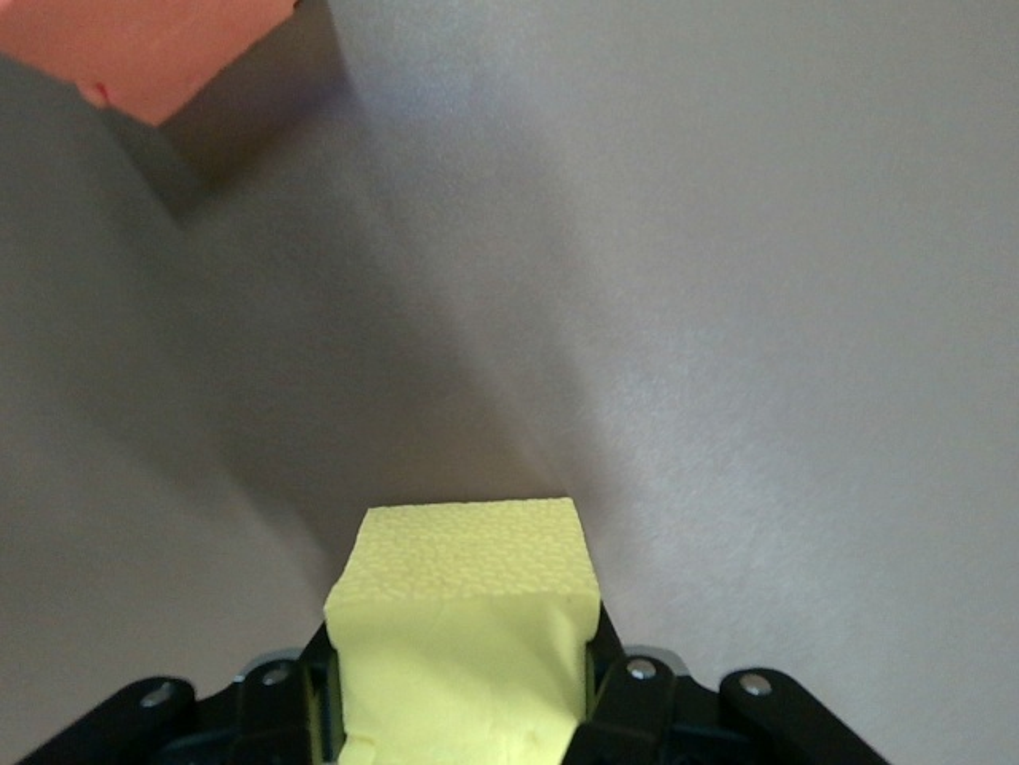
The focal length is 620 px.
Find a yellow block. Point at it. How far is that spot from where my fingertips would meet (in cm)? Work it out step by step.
Where the fingertips would meet: pixel (472, 609), depth ≈ 16.4 cm
Yellow block: pixel (462, 606), depth ≈ 12.1 cm
Ahead = object depth - fingertip depth = 12.1 - 16.4 = -4.3 cm
Right of the fingertips ≈ 0.1 cm
Down from the fingertips ≈ -1.6 cm
Total distance = sqrt(ahead^2 + right^2 + down^2) = sqrt((-4.3)^2 + 0.1^2 + (-1.6)^2) = 4.6 cm
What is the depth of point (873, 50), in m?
0.164
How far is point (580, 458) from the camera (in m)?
0.178
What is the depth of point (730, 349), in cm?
17.4
